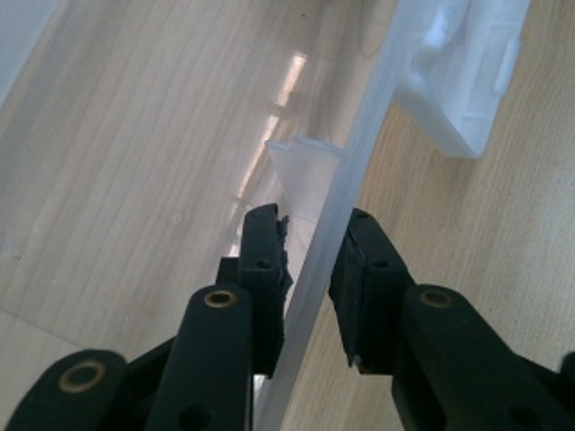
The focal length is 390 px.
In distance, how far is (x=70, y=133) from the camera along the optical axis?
0.198m

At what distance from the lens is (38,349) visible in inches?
7.07

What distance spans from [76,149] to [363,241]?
0.563ft

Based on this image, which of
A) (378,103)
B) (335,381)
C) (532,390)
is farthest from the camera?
(335,381)

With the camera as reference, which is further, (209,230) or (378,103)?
(209,230)

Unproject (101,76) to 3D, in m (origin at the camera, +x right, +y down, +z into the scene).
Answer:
(-0.100, -0.075, 0.203)

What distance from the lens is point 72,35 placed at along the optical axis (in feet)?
0.686

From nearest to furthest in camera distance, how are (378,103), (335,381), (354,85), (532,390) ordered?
(532,390) < (378,103) < (335,381) < (354,85)

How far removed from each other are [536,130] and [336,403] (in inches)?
5.93

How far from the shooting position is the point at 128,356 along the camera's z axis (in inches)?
6.95

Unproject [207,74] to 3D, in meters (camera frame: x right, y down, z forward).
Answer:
(-0.041, -0.073, 0.198)

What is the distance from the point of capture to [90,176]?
0.634ft

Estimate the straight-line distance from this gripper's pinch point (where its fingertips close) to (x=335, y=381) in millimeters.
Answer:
86

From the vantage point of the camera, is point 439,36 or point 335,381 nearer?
point 439,36

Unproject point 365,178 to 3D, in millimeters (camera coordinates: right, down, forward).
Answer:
(36, -17, 183)

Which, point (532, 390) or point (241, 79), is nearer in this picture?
point (532, 390)

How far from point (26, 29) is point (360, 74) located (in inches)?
7.39

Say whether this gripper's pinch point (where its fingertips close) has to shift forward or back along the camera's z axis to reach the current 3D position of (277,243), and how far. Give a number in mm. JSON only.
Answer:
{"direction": "back", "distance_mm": 25}

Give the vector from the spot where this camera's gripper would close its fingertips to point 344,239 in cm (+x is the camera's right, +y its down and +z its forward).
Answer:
(1.0, -0.2, -2.3)

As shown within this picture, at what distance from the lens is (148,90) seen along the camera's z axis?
0.653ft

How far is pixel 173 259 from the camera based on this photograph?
0.601 feet

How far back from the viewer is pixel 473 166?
18.0 centimetres

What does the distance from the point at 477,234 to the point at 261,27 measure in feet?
0.477

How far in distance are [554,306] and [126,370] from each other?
175mm

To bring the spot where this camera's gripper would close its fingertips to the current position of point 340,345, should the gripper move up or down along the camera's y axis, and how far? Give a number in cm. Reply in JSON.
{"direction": "down", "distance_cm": 4.9}

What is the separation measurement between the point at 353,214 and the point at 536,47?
0.155 m

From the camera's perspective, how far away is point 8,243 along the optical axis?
19.0 centimetres
